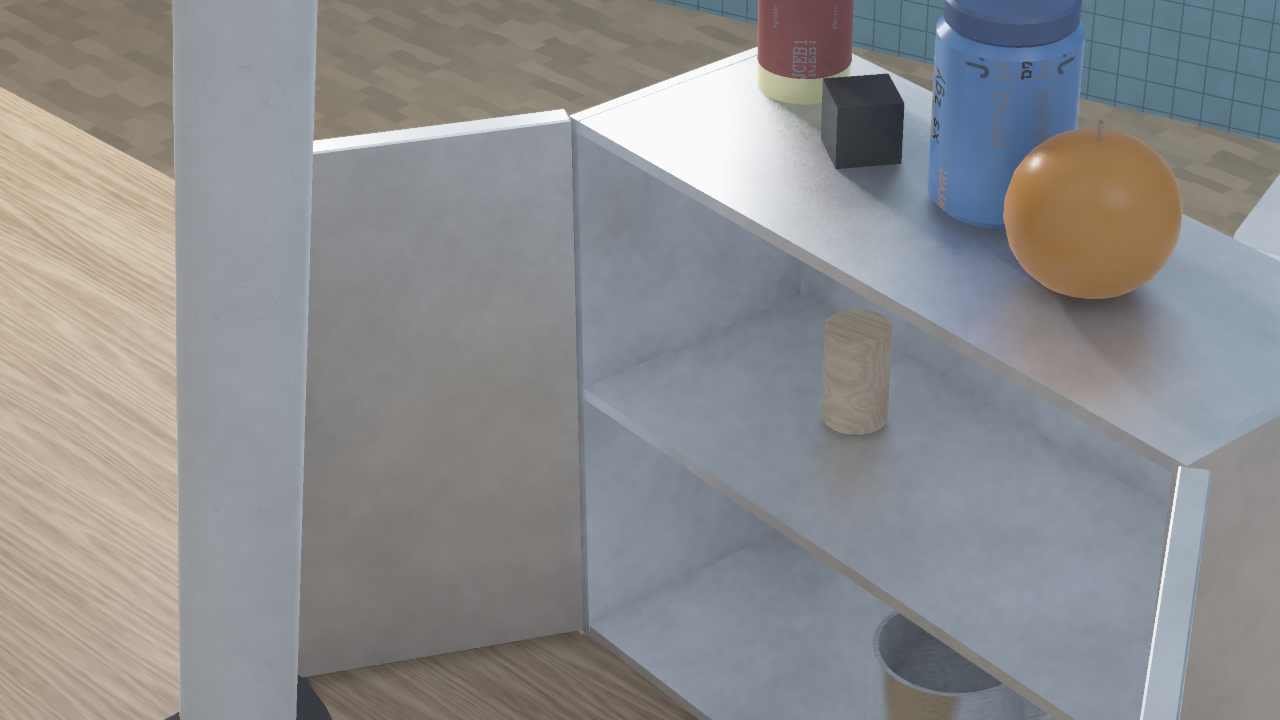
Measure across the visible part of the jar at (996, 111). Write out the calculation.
True size: about 6.9 cm
Edges: (932, 108), (1077, 116)
Size in the image = sqrt((1077 - 932)^2 + (116 - 108)^2) = 145 px
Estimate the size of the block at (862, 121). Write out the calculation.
True size: about 4.7 cm
Edges: (859, 76), (866, 166)
Size in the image = sqrt((866 - 859)^2 + (166 - 76)^2) = 90 px
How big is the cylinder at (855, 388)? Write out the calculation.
True size: about 6.8 cm
Edges: (854, 434), (859, 309)
Size in the image = sqrt((859 - 854)^2 + (434 - 309)^2) = 125 px
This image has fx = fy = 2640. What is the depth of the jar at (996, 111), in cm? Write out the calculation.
Depth = focal length * true size / size in the image = 2640 * 6.9 / 145 = 125.6 cm
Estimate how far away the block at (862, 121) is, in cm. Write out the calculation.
Depth = focal length * true size / size in the image = 2640 * 4.7 / 90 = 137.9 cm
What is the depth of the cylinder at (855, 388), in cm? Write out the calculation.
Depth = focal length * true size / size in the image = 2640 * 6.8 / 125 = 143.6 cm
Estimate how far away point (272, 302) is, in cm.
110.7
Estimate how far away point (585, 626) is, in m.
1.583
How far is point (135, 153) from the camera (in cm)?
384.7
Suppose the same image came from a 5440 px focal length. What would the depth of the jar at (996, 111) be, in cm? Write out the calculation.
Depth = focal length * true size / size in the image = 5440 * 6.9 / 145 = 258.9 cm
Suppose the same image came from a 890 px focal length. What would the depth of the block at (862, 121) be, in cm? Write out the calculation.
Depth = focal length * true size / size in the image = 890 * 4.7 / 90 = 46.5 cm
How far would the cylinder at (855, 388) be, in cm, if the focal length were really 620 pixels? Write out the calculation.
Depth = focal length * true size / size in the image = 620 * 6.8 / 125 = 33.7 cm
